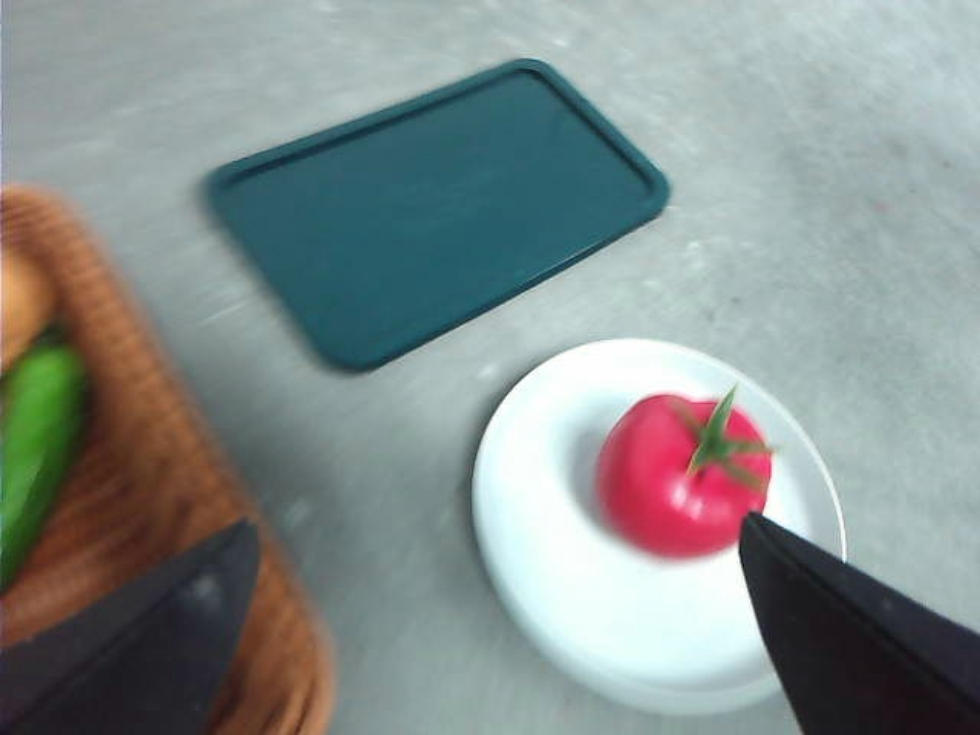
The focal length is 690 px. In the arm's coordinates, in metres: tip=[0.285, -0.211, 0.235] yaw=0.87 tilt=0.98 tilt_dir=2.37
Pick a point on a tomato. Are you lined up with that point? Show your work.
Tomato: at (682, 475)
Spot straight below the gripper: (451, 728)
Gap right in the image ~ 0.092 m
Gap up in the image ~ 0.088 m
Image right, in the arm's axes = (cos(yaw), sin(yaw)) = (cos(0.87), sin(0.87)) = (0.645, 0.764)
Image up, in the arm's axes = (-sin(yaw), cos(yaw)) = (-0.764, 0.645)
Move = gap right * image right + gap up * image up = 0.092 * (0.645, 0.764) + 0.088 * (-0.764, 0.645) = (-0.008, 0.127) m
Target = tip + move = (0.285, -0.211) + (-0.008, 0.127) = (0.277, -0.084) m
Length of the move = sqrt((-0.008)**2 + 0.127**2) = 0.127 m
Lined up (within 0.02 m)? 0.127 >= 0.02, so no
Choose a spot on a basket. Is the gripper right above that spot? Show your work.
Basket: at (140, 521)
Spot straight below the gripper: (451, 728)
Gap right in the image ~ -0.142 m
Gap up in the image ~ 0.077 m
Image right, in the arm's axes = (cos(yaw), sin(yaw)) = (cos(0.87), sin(0.87)) = (0.645, 0.764)
Image up, in the arm's axes = (-sin(yaw), cos(yaw)) = (-0.764, 0.645)
Move = gap right * image right + gap up * image up = -0.142 * (0.645, 0.764) + 0.077 * (-0.764, 0.645) = (-0.150, -0.059) m
Target = tip + move = (0.285, -0.211) + (-0.150, -0.059) = (0.135, -0.270) m
Length of the move = sqrt((-0.150)**2 + (-0.059)**2) = 0.161 m
Lined up (within 0.02 m)? 0.161 >= 0.02, so no
